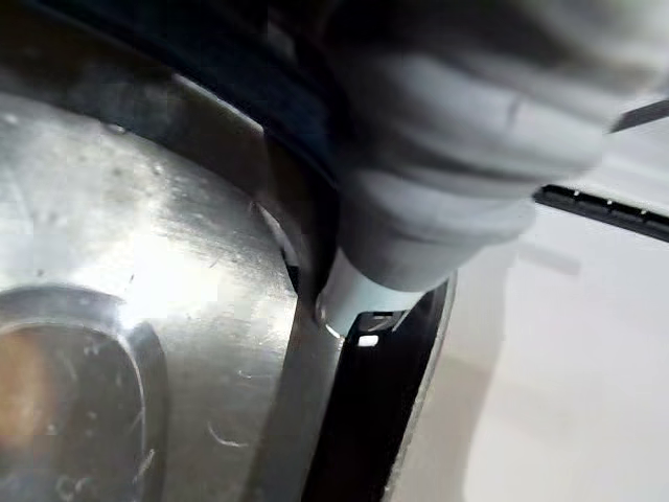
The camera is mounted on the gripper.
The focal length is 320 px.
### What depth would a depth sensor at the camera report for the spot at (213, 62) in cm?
6.1 centimetres

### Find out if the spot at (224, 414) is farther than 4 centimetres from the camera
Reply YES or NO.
YES

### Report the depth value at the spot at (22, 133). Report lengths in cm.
6.9 centimetres

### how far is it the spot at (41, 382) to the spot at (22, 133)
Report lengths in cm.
5.6 centimetres

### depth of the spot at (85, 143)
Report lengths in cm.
7.5 centimetres

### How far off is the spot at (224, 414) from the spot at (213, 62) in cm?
8.3 centimetres

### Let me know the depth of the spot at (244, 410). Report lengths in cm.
8.5 centimetres

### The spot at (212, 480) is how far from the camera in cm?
8.2 centimetres

